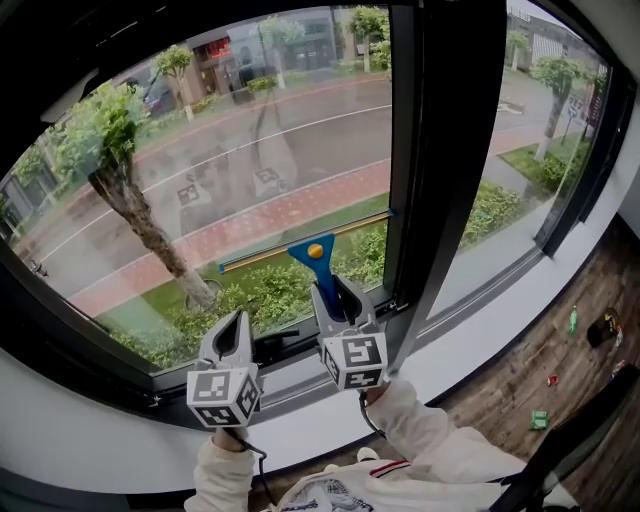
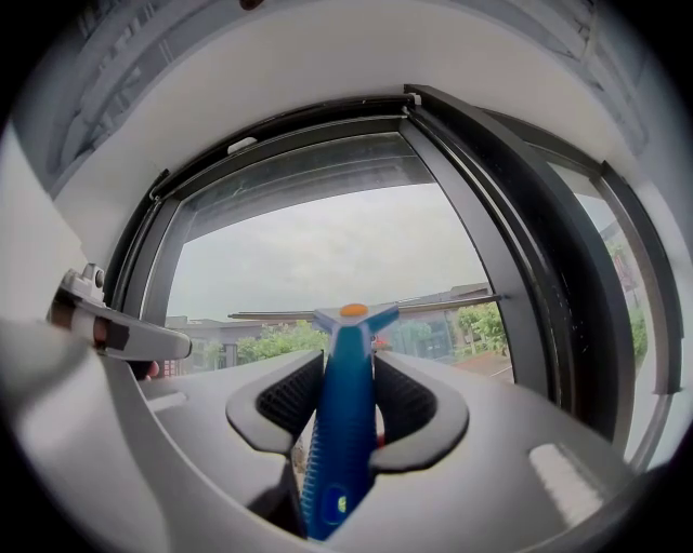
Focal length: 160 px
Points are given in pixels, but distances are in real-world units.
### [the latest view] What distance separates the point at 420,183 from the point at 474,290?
A straight line from the point at 420,183 to the point at 474,290 would be 8.5 inches long.

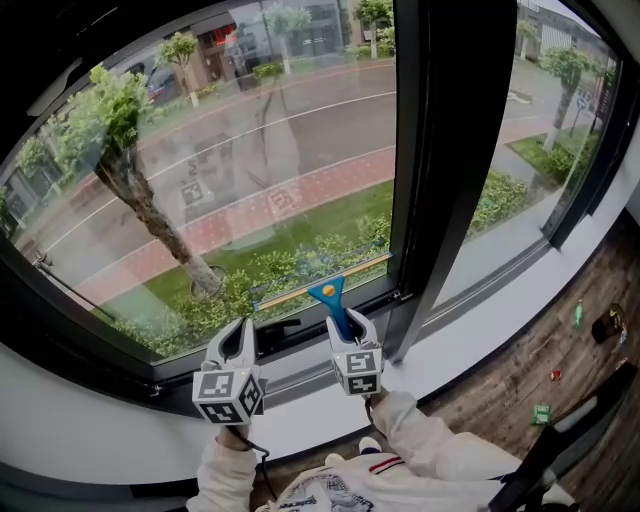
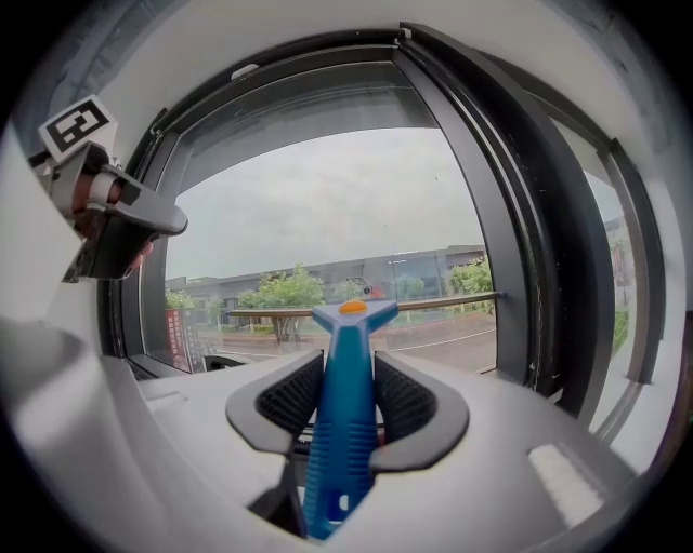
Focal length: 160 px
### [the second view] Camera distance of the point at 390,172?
From the lens, the point at 390,172 is about 11.8 inches away.

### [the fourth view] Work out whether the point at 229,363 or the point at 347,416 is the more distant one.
When the point at 229,363 and the point at 347,416 are compared by camera distance, the farther is the point at 229,363.

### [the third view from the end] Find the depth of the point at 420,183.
Along the camera's viewing axis, the point at 420,183 is 10.9 inches out.

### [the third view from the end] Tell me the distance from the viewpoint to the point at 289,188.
The depth of the point at 289,188 is 12.9 inches.

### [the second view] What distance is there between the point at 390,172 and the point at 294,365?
The actual distance between the point at 390,172 and the point at 294,365 is close to 14.1 inches.

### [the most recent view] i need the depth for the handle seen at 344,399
The z-distance from the camera to the handle seen at 344,399 is 2.9 inches.

